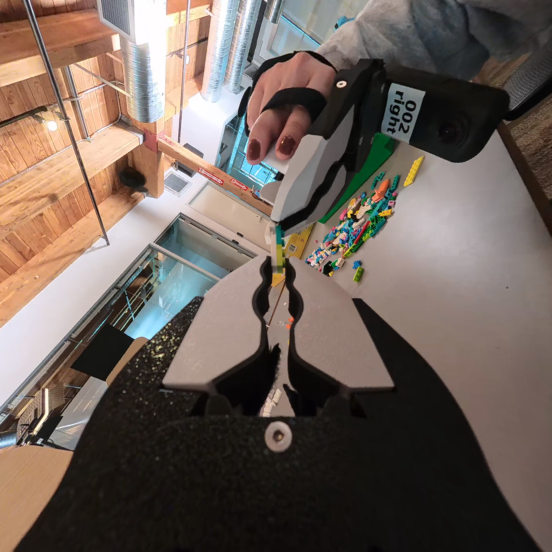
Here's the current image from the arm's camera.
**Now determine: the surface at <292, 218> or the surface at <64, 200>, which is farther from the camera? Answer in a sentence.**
That's the surface at <64, 200>.

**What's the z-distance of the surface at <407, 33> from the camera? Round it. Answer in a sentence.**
It's roughly 20 centimetres from the lens.

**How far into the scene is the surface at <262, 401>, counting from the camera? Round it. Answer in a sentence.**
It's roughly 38 centimetres from the lens.

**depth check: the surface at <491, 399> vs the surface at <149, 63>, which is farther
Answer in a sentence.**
My answer is the surface at <149, 63>.

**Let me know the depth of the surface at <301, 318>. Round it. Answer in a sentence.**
The surface at <301, 318> sits about 9 centimetres away.

